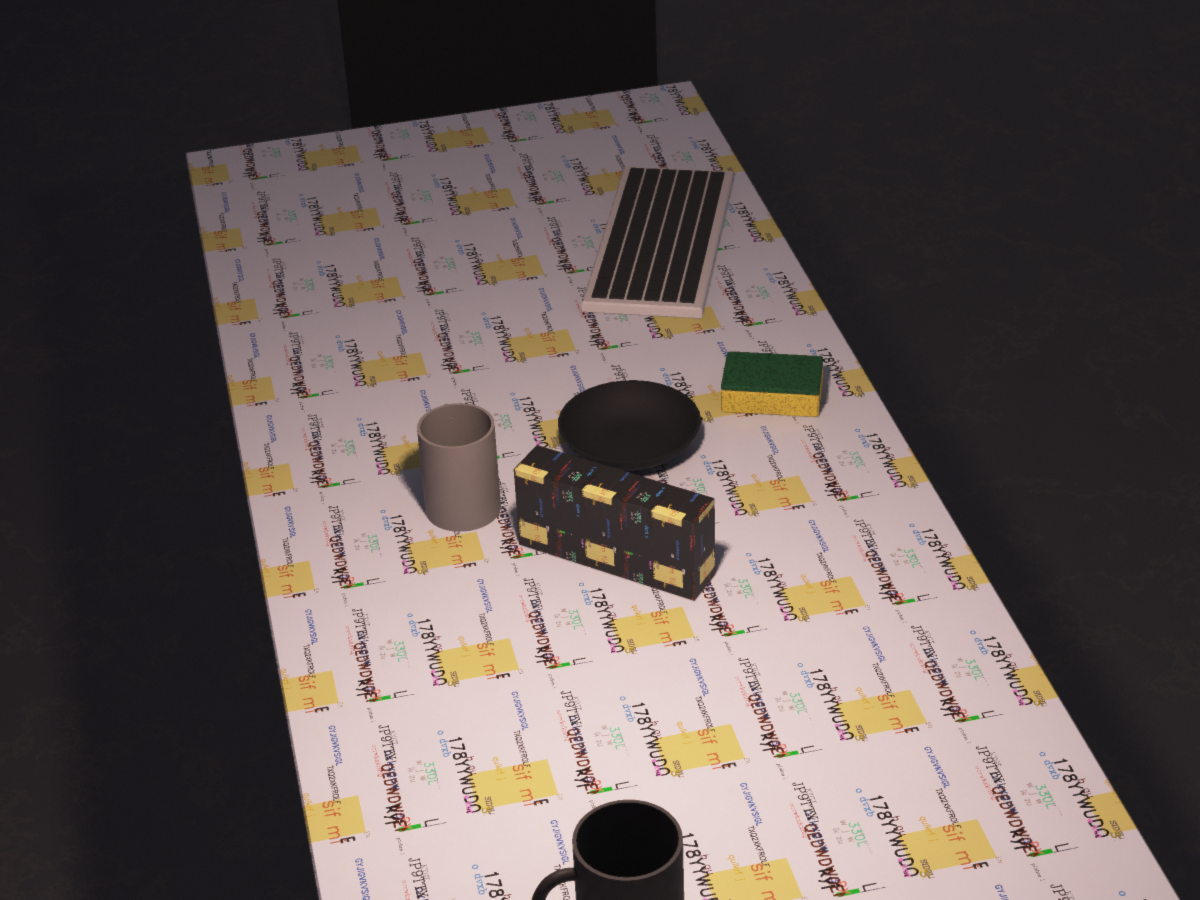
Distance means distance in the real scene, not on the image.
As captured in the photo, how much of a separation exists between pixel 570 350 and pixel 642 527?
1.318 ft

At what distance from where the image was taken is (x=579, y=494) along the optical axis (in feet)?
6.615

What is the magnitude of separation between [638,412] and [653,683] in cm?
39.3

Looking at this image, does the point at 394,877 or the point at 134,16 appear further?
the point at 134,16

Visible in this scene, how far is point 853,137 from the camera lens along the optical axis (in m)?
4.245

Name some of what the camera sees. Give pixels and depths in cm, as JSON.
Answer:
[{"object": "keyboard", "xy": [659, 243], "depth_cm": 249.1}, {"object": "box", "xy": [616, 521], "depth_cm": 201.1}]

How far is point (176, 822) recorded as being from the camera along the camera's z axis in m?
2.851

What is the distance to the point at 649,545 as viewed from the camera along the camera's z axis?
2007 mm

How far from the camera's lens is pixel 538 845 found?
1783 mm

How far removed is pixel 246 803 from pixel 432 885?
117.2cm

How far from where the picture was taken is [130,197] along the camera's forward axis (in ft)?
13.656

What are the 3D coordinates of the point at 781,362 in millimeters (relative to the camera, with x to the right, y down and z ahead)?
(183, -88, 2263)

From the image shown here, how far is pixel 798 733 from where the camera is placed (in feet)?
6.152

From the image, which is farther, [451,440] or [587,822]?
[451,440]

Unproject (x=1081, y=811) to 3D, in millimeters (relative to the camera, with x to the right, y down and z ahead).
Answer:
(384, 289, 1791)

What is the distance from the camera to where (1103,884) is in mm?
1727

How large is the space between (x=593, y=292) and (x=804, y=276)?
236 millimetres

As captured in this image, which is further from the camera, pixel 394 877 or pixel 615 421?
pixel 615 421
